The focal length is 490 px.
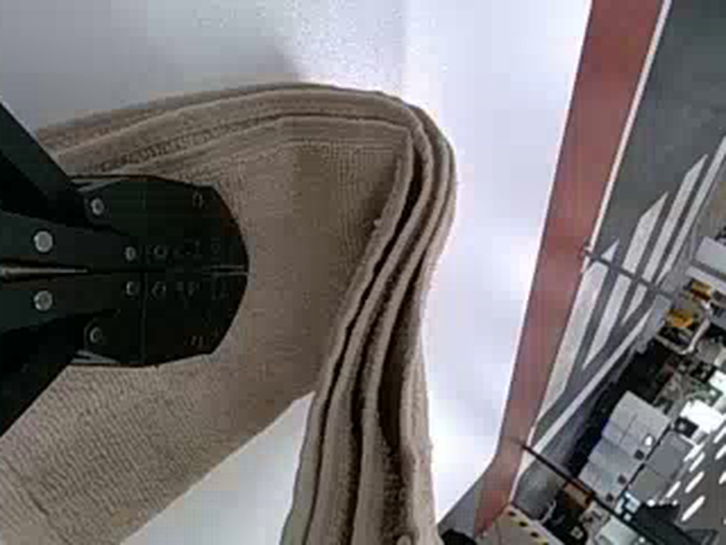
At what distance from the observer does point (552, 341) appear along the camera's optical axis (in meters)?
3.99

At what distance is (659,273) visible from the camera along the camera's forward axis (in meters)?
5.96

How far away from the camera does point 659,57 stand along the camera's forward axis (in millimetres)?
2611

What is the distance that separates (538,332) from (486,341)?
10.764 ft

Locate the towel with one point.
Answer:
(305, 214)

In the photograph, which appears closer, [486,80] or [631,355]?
[486,80]

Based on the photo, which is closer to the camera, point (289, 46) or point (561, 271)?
point (289, 46)

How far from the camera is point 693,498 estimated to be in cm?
847.7

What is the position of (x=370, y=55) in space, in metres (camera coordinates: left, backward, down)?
(-0.004, -0.228, -0.101)

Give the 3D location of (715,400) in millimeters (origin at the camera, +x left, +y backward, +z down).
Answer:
(-6749, -8732, 2463)

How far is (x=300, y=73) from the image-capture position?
210 mm

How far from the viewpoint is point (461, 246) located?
1.227ft

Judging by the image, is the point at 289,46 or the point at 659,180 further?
the point at 659,180

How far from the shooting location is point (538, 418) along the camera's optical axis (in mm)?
5215

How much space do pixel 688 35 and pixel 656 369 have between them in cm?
703.5

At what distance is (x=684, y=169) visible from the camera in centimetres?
436.7

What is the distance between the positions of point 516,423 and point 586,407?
341.9cm

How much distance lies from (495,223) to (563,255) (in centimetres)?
297.8
